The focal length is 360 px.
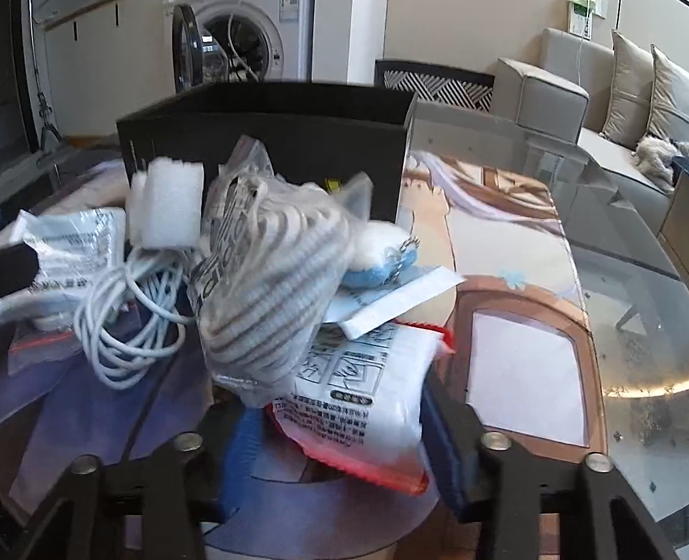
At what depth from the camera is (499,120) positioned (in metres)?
0.515

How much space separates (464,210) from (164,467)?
0.800ft

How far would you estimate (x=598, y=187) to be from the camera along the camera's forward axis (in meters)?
0.347

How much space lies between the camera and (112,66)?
129.9 centimetres

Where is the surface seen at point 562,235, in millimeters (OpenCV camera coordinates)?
(165, -34, 237)

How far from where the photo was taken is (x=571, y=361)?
0.481 ft

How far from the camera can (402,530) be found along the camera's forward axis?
0.304 ft

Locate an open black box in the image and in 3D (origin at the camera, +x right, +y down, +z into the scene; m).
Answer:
(269, 139), at (-0.036, -0.067, 0.162)

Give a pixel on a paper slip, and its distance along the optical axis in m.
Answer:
[394,298], 0.114 m

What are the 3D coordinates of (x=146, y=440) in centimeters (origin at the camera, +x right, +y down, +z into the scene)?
(-7.3, 5.9, 10.9)

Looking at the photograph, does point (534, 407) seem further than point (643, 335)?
No

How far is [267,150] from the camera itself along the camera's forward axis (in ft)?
0.543

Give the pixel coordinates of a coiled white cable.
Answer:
(129, 312)

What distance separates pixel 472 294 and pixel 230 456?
145mm

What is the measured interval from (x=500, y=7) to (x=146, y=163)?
1635mm

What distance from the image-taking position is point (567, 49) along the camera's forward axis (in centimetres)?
103.4

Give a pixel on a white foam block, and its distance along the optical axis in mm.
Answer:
[167,209], 134 mm

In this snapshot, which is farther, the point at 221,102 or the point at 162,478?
the point at 221,102

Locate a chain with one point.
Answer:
(405,249)

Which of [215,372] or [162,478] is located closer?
[162,478]

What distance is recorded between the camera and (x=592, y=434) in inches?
4.55
